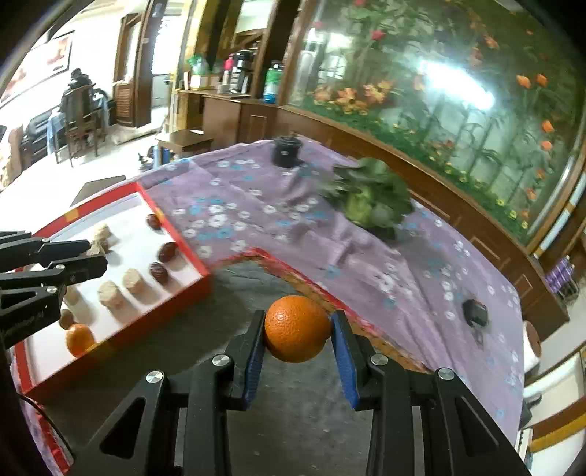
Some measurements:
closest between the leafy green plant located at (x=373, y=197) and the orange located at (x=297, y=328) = The orange
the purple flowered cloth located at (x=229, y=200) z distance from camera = 14 inches
